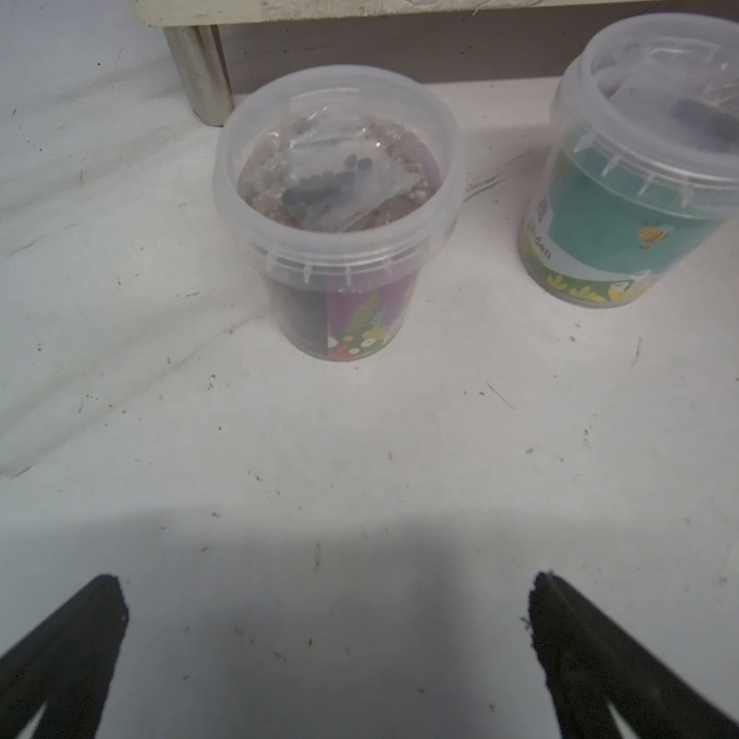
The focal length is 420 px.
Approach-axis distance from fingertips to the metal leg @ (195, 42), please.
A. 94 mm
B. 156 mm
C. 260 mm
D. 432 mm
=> B.
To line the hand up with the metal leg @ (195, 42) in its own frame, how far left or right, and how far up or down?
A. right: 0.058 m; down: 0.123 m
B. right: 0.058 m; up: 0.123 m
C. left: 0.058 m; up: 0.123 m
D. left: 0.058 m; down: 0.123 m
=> C.
